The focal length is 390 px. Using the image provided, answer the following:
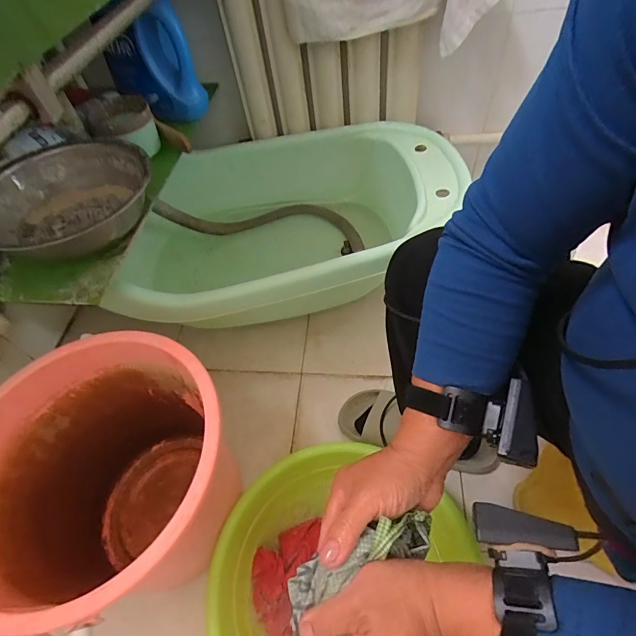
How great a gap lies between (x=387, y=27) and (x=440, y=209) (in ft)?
1.240

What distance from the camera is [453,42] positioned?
748 millimetres

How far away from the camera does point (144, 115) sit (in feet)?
2.255

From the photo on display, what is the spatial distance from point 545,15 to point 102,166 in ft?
3.079

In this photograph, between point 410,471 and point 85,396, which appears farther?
point 85,396

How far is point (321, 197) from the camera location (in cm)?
103.3

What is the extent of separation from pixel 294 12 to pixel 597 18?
73.9cm

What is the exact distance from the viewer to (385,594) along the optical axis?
0.935 ft

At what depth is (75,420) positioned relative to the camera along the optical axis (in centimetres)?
61.4

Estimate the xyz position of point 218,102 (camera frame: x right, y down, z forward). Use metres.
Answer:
(-0.237, -0.512, 0.933)

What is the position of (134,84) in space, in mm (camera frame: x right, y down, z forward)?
(-379, -480, 809)

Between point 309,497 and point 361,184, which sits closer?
point 309,497

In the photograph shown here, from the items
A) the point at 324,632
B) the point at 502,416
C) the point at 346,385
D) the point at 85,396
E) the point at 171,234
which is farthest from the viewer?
the point at 171,234

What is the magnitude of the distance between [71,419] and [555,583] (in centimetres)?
64.4

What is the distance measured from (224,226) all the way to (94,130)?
0.360 meters

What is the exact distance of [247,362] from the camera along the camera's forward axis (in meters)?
0.857

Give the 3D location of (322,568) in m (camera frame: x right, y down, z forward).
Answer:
(0.004, 0.189, 0.298)

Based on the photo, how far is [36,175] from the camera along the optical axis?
0.644 metres

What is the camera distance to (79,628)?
36.7 centimetres

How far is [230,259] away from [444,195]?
52.4cm

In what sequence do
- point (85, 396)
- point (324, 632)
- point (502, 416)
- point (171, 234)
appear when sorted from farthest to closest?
point (171, 234), point (85, 396), point (502, 416), point (324, 632)

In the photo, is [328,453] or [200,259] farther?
[200,259]

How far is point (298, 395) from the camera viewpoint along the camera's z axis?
0.808 metres
